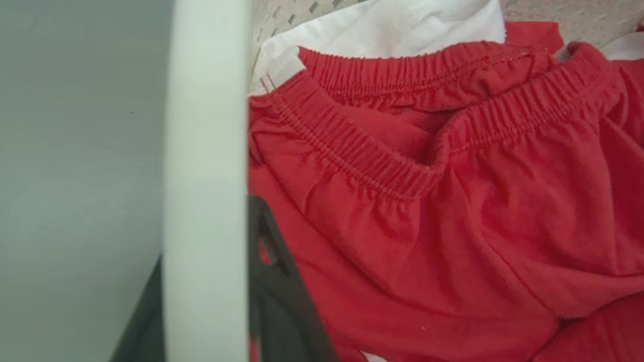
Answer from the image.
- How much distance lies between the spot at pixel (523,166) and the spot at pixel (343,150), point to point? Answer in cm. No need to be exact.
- My estimate is 7 centimeters.
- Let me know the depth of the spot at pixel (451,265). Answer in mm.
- Maybe 182 millimeters.
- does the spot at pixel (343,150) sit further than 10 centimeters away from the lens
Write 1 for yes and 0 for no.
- 1
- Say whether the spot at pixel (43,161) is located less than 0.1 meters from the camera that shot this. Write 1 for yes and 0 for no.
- 0
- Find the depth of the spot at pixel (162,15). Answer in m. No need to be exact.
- I'd say 0.21 meters.
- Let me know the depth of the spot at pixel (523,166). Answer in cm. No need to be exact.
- 18 centimeters from the camera.
